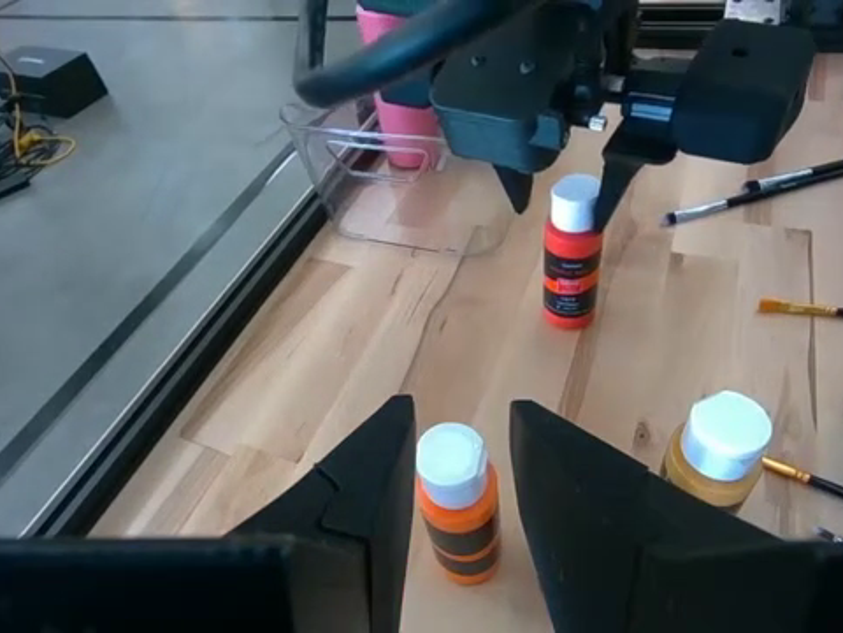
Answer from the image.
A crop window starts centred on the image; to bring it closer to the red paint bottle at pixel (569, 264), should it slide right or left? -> Right.
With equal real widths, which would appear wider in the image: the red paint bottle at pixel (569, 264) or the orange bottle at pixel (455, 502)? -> The orange bottle.
